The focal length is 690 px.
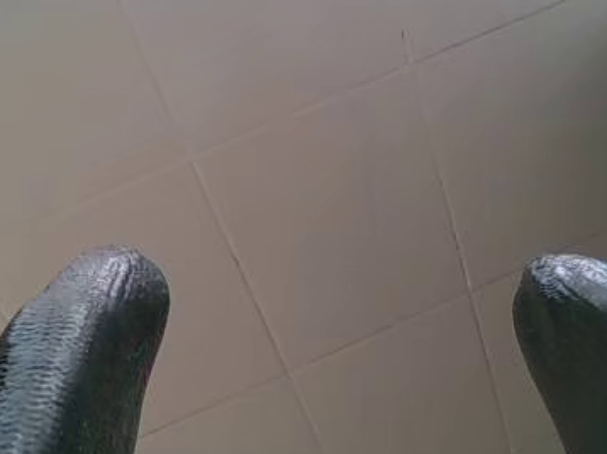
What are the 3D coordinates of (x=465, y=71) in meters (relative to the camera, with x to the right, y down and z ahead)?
(0.130, -0.125, 0.550)

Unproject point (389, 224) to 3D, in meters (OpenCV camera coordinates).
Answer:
(0.075, -0.002, 0.600)

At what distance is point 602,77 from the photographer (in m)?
0.58

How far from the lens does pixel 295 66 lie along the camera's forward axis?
0.52 meters

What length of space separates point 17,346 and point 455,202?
0.56m

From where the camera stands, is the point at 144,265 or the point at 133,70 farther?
the point at 133,70

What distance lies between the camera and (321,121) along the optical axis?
54.1 centimetres

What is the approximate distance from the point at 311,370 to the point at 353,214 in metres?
0.17

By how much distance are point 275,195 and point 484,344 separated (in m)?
0.28

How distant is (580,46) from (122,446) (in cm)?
57.0

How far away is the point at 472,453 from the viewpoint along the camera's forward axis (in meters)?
0.77

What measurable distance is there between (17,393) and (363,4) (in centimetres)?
48.3

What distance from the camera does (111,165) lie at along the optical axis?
52.0cm

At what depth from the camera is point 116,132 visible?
509 millimetres

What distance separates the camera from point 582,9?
1.803 ft

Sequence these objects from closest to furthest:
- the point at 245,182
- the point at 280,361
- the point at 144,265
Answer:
the point at 144,265 → the point at 245,182 → the point at 280,361

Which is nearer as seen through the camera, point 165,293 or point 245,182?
point 165,293

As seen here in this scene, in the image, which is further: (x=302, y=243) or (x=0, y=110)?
(x=302, y=243)

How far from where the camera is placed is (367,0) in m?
0.51

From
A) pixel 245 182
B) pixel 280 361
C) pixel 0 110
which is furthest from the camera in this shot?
pixel 280 361

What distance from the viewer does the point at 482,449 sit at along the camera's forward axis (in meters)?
0.77

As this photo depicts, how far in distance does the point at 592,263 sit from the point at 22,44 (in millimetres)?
460

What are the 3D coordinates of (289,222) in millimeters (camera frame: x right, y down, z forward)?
(-12, -4, 576)
